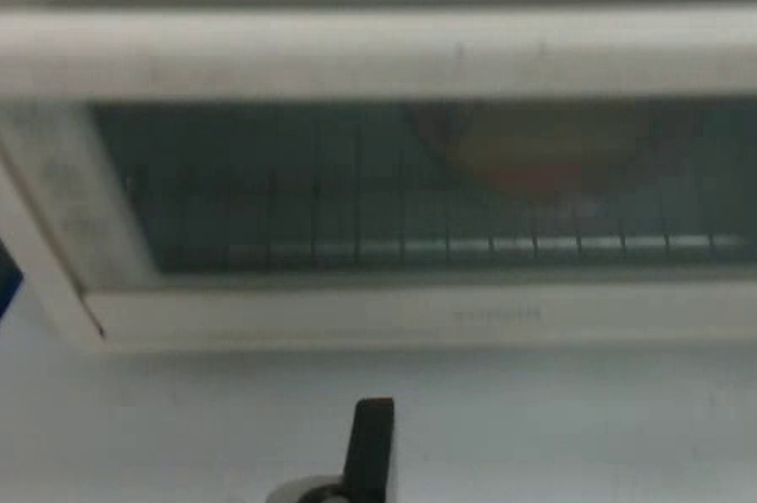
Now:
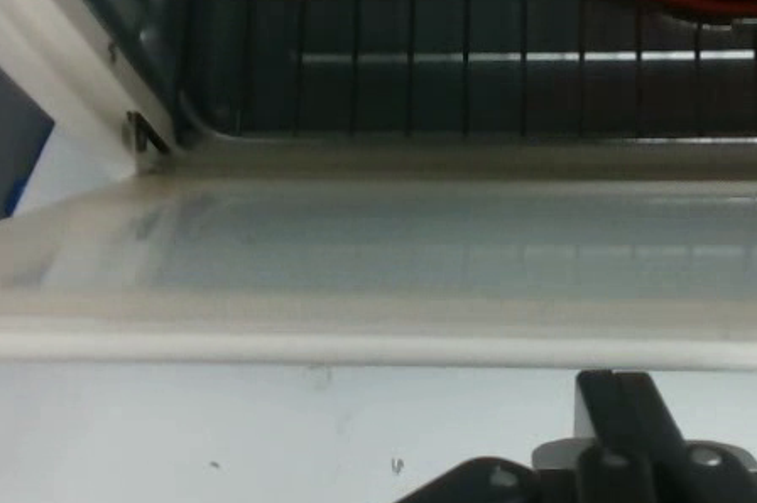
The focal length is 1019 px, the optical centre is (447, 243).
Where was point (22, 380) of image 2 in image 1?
out of view
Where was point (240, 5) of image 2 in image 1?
[181, 201]
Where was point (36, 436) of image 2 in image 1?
out of view
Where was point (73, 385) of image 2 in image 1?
out of view
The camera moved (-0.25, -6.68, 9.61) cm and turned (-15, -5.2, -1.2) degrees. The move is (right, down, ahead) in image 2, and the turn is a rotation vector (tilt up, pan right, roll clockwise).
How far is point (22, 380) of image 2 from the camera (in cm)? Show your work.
Same point in image 1: out of view, so can't triangulate
Depth ≈ 44.2 cm
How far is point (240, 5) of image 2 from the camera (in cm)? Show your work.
Same point in image 1: (181, 201)
Lens distortion: small
Without the rotation = (181, 201) rotated by (15, 5.2, 1.2) degrees = (272, -77)
Disparity in y = -77 - 5 = -82 px
Pixels from centre = -77 - 243 = -320 px
Depth = (focal length × move down - pixels from centre × move ahead) / disparity = (1019 × (-6.68) - (-320) × 9.61) / (-82) = (-6806.92 - (-3075.2)) / (-82) = -3731.72 / (-82) = 45.5 cm
